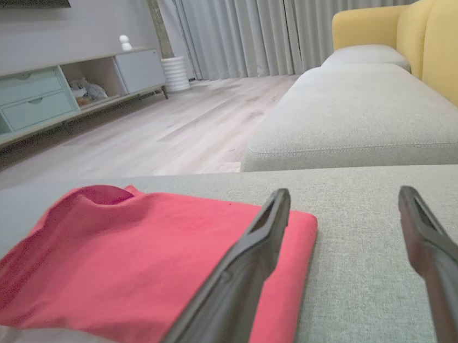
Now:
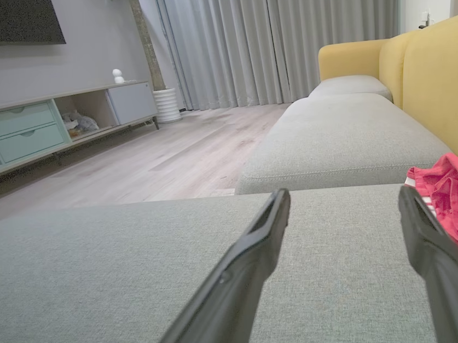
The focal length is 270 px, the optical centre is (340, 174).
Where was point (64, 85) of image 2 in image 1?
[71, 51]
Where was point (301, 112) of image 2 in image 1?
[312, 82]
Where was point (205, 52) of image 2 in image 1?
[214, 18]
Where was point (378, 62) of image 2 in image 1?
[396, 30]
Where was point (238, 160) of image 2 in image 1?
[247, 133]
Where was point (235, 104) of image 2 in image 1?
[245, 74]
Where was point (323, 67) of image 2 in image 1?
[336, 36]
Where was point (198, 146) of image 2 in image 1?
[207, 117]
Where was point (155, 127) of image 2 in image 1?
[164, 97]
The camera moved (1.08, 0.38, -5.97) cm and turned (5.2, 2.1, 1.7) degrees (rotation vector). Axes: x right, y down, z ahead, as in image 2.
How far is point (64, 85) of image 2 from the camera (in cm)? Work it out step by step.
Same point in image 1: (71, 51)
Lens distortion: too large to triangulate
Depth ≈ 212.4 cm
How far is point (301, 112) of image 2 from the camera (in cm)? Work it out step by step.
Same point in image 1: (312, 82)
Lens distortion: small
Corrected for the turn = (312, 82) rotated by (-5.2, -2.1, -1.7) degrees = (301, 109)
Shift in y = 109 - 112 = -3 px, too small to triangulate
Depth ≈ 110.7 cm
